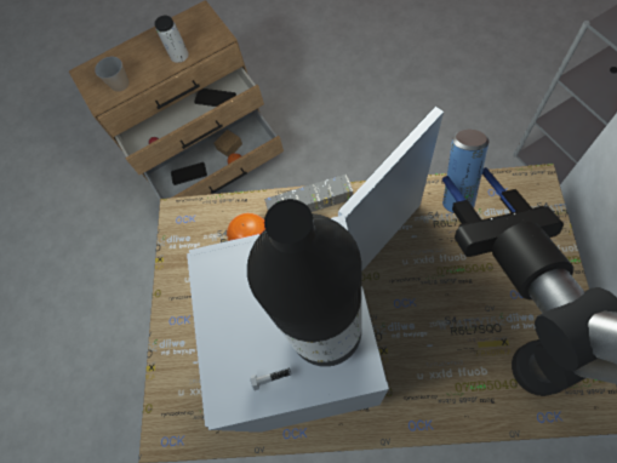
From the camera, how far is the bolt at (268, 378)?

21.1 inches

From the camera, how far is the can at (466, 165)?

27.5 inches

From the camera, how far is pixel (130, 287)?

75.5 inches

From the camera, how far is the bottle at (308, 281)?

12.3 inches

From the camera, how far is the box at (318, 194)?

36.8 inches

